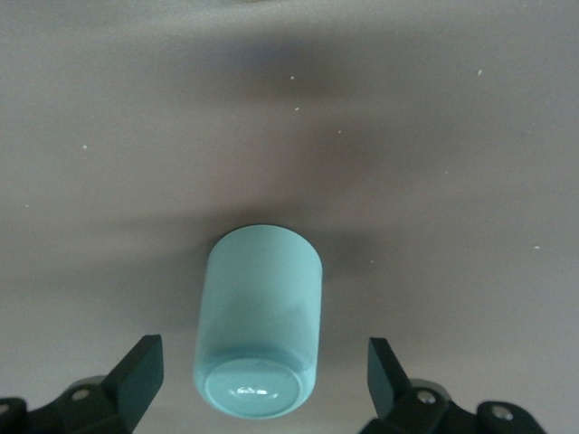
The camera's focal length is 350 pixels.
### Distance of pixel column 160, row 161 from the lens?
190 mm

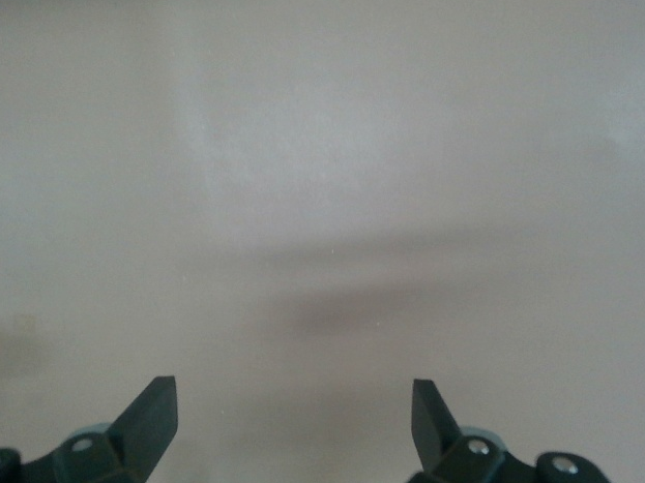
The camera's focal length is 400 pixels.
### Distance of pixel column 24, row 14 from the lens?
506 mm

